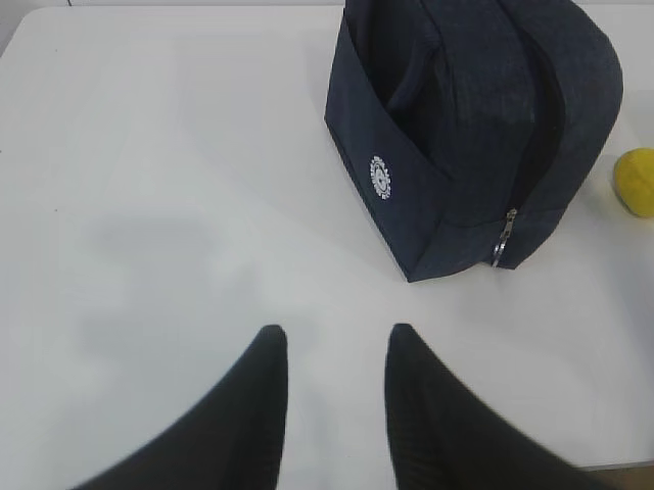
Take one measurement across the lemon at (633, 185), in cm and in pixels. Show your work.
Physical size ~ 5.4 cm
Opposite edges: (633, 149), (633, 214)
Apparent size = 214 - 149 = 65 px
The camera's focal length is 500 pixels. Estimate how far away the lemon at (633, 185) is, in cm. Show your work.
Distance from the camera = focal length * physical size / apparent size = 500 * 5.4 / 65 = 41.5 cm
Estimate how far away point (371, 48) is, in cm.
35.1
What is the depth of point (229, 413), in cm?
7.9
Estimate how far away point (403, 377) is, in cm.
9.9
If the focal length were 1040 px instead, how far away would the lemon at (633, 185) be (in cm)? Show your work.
Distance from the camera = focal length * physical size / apparent size = 1040 * 5.4 / 65 = 86.4 cm
